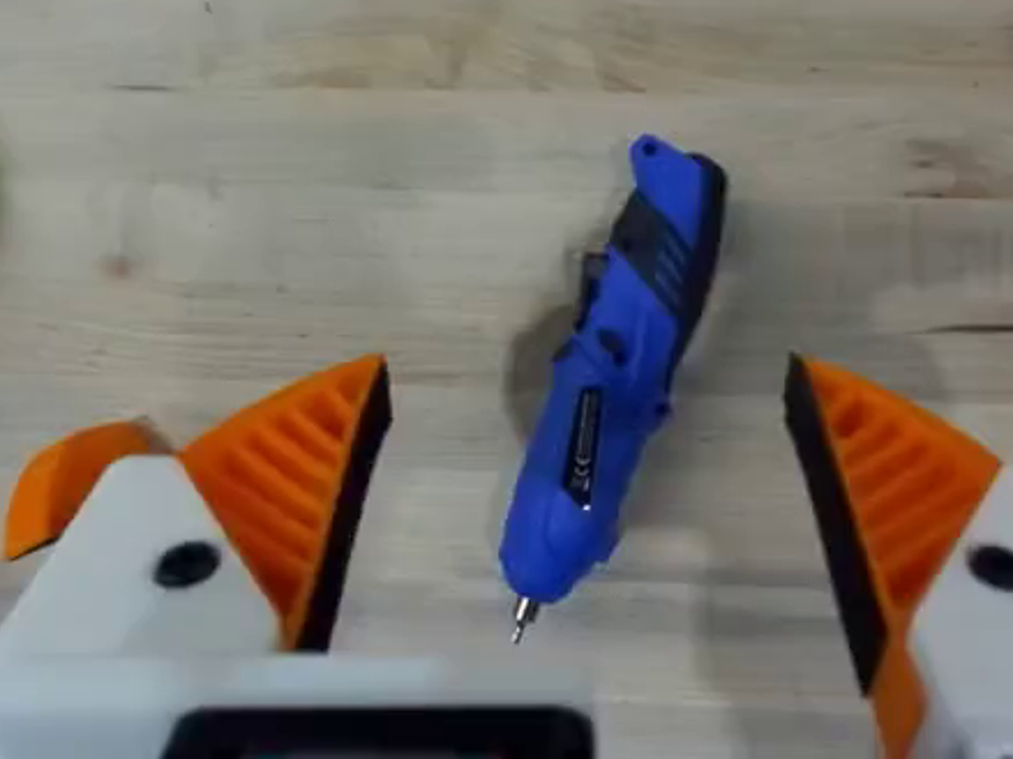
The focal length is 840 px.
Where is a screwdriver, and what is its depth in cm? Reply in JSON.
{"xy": [608, 427], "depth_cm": 35.4}
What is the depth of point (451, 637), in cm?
40.2
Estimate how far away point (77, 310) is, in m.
0.403
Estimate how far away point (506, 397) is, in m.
0.396
